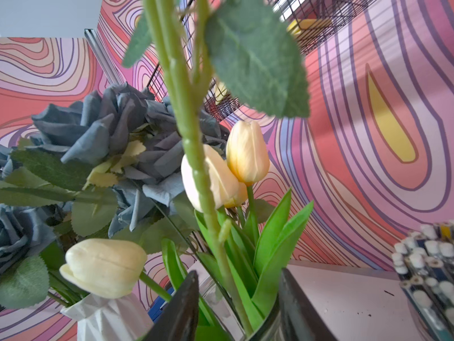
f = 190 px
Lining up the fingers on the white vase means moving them 182mm left and 206mm down.
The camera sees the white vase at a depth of 266mm.
